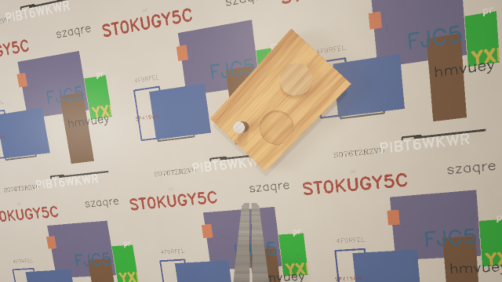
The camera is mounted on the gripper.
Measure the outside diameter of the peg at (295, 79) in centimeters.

3 centimetres

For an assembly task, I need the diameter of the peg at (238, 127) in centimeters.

1 centimetre

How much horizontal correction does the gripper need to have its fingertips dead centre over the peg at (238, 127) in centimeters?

4 centimetres

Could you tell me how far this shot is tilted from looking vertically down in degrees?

8°

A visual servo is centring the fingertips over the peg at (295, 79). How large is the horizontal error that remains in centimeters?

8 centimetres

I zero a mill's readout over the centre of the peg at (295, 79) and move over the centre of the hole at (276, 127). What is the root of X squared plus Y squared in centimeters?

5 centimetres

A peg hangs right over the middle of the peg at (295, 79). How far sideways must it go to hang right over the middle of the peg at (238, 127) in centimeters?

7 centimetres

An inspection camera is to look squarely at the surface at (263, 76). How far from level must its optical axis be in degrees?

90°

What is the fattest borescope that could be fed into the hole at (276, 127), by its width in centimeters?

3 centimetres

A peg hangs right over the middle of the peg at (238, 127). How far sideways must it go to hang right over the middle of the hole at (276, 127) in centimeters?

3 centimetres

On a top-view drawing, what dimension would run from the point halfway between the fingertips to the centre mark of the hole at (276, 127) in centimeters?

3 centimetres

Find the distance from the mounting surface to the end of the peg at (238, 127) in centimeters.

3 centimetres

